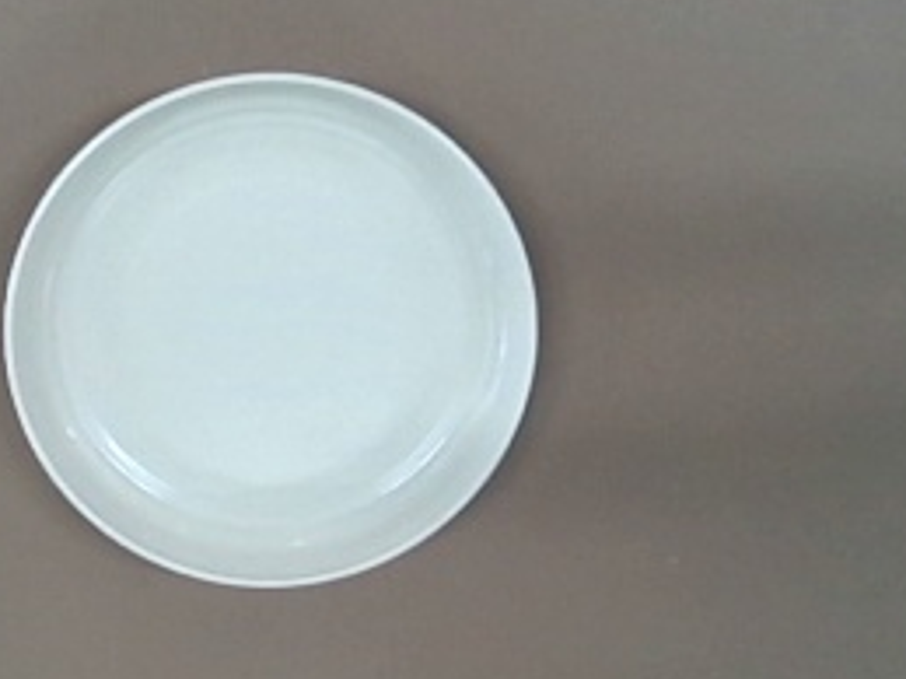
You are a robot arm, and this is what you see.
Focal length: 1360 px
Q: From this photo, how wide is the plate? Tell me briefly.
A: I'd put it at 20 centimeters.
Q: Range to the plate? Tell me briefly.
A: I'd say 52 centimeters.
